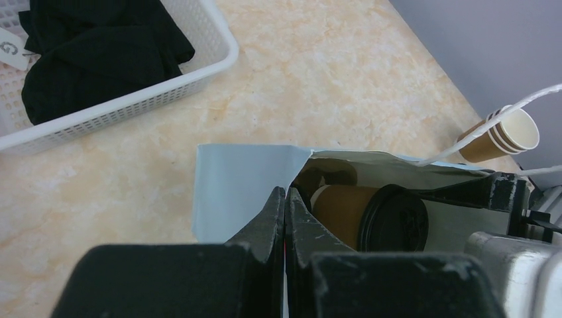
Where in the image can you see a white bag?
(239, 186)

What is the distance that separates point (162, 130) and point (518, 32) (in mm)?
740

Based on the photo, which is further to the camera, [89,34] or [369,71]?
[369,71]

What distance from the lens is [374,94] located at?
597mm

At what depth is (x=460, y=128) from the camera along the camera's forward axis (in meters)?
0.635

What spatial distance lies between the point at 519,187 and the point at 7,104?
56.8cm

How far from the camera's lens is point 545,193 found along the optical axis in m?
0.661

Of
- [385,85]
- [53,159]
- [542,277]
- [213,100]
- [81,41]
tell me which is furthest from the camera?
[385,85]

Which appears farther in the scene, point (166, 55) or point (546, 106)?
point (546, 106)

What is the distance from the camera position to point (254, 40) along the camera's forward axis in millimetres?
558

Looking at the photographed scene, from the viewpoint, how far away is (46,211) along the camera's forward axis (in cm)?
36.3

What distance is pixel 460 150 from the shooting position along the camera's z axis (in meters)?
0.593

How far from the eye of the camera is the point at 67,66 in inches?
13.61

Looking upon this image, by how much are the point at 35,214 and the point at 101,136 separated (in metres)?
0.127

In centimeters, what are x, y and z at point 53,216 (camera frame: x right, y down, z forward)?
(-29.8, 7.3, 36.3)

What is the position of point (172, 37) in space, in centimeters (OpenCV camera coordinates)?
(-17.7, -19.0, 44.4)

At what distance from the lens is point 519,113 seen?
0.522 meters

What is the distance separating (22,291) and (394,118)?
637 millimetres
